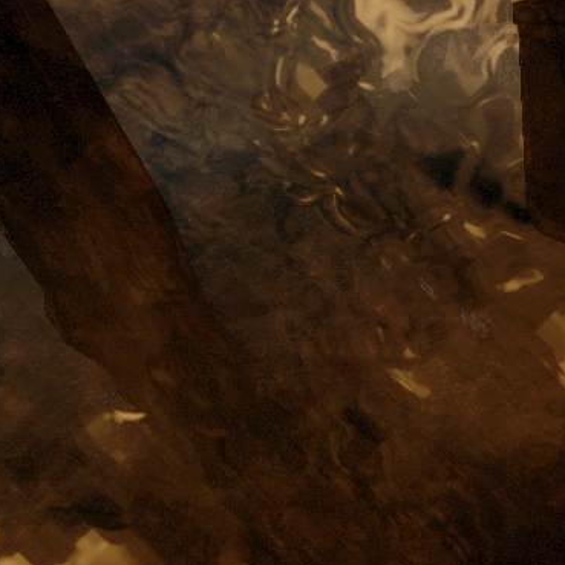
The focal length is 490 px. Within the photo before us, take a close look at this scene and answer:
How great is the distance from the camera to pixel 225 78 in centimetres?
644

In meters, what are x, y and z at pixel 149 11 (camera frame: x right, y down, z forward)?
(-1.53, -3.20, 6.08)

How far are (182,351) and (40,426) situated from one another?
1432mm

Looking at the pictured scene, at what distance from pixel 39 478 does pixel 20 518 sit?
0.23 m

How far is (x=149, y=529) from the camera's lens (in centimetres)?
226

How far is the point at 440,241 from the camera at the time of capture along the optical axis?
10.2ft

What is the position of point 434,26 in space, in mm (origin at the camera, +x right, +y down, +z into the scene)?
(2186, -3637, 6852)

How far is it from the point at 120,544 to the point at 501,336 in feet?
6.77

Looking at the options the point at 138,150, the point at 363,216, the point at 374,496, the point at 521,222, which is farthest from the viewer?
the point at 138,150

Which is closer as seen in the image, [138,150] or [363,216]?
[363,216]

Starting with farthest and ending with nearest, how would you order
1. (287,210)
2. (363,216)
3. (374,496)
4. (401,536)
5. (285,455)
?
(287,210)
(363,216)
(285,455)
(374,496)
(401,536)

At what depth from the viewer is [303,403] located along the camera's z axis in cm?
258

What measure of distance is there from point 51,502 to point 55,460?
0.28m

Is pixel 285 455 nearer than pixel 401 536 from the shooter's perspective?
No

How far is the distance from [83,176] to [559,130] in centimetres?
164

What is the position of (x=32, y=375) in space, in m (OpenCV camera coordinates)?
(-1.71, 0.65, 3.61)

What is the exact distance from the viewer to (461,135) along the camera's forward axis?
4.50 meters

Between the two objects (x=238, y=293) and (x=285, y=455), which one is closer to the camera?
(x=285, y=455)

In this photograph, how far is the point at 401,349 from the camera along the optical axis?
2.69 meters

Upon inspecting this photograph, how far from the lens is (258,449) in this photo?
243 cm

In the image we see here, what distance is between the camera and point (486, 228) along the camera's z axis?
3.18 metres

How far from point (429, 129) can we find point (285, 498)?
4.04m

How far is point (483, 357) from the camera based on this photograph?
7.66ft
